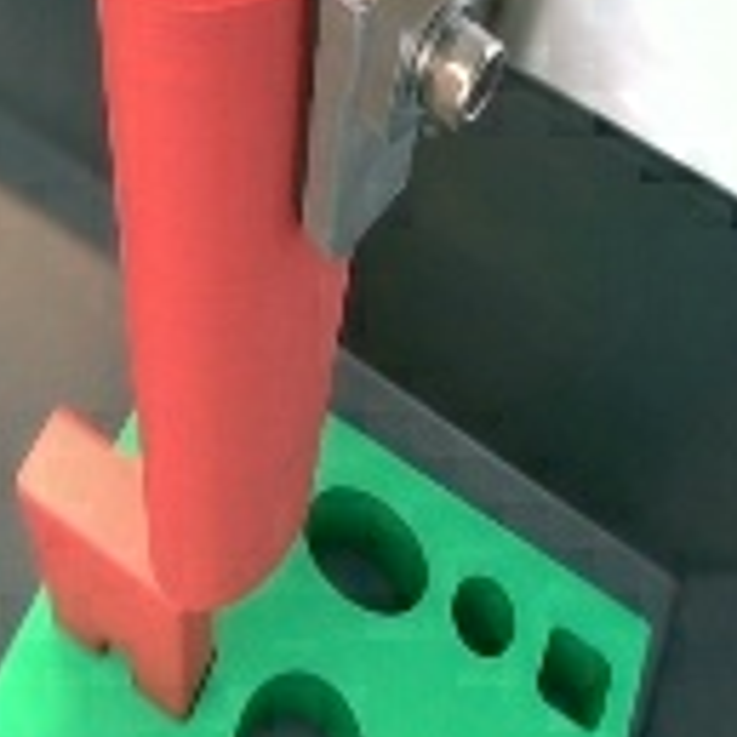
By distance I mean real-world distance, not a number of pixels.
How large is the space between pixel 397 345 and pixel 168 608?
229 mm

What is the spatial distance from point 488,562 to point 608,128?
5.79 inches

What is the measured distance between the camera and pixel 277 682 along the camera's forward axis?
1.238 feet

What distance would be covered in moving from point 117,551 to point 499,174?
22.3 cm

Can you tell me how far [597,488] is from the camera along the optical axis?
1.540 feet

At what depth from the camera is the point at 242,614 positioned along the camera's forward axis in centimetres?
37.6

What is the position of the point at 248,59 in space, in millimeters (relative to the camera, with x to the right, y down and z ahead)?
(-15, -30, 112)

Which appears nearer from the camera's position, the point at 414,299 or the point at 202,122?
the point at 202,122

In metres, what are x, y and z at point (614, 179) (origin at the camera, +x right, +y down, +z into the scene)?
(0.101, -0.060, 0.392)

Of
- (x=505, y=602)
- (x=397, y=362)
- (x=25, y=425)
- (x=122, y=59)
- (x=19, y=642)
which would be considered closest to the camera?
(x=122, y=59)

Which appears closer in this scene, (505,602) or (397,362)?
(505,602)

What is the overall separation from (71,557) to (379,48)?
8.75 inches

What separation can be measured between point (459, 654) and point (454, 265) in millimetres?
137

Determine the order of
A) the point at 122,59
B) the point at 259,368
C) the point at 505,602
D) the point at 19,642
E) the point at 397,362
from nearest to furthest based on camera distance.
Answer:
the point at 122,59, the point at 259,368, the point at 19,642, the point at 505,602, the point at 397,362

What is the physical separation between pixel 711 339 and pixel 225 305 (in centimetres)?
30.7

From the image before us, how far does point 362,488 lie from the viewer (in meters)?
0.409

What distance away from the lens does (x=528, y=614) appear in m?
0.401

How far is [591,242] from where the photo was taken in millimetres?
410

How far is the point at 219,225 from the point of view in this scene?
132 millimetres

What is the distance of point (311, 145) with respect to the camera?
126 millimetres

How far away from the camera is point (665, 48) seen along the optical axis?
18.09 inches

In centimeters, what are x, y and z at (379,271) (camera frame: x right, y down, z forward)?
(0.5, -3.8, 46.1)

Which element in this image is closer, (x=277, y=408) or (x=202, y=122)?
(x=202, y=122)
